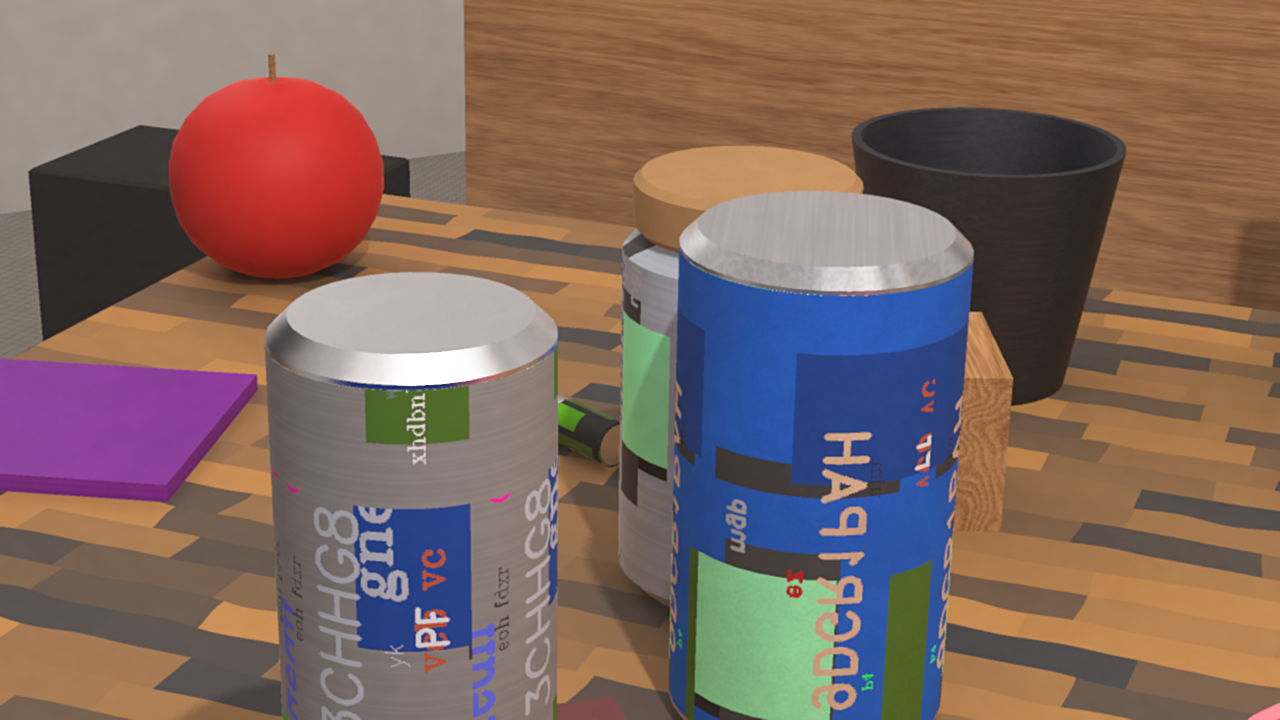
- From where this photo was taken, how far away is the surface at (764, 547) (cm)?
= 48.0
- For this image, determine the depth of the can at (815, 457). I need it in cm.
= 46.9
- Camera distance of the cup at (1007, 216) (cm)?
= 67.9
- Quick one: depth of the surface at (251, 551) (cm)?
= 60.4
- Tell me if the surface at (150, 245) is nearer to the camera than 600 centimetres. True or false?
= True
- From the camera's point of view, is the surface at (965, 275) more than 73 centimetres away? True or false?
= False
